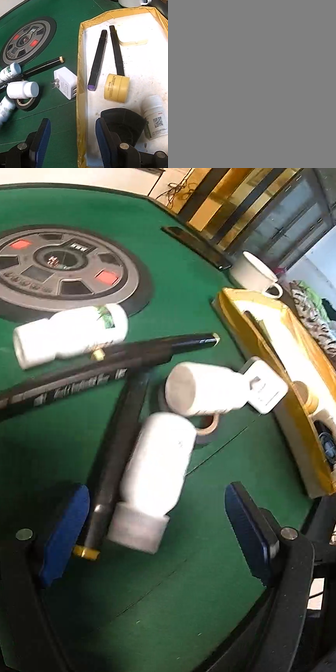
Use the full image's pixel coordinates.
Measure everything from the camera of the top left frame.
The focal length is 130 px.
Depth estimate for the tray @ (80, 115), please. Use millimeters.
Around 176 millimeters.

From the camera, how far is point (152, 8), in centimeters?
Around 23 centimeters.

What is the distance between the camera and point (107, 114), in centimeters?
Around 18 centimeters.

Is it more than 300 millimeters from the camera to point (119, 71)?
No.

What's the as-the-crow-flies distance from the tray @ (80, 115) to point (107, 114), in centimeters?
Around 4 centimeters.

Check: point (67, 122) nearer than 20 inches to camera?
Yes.

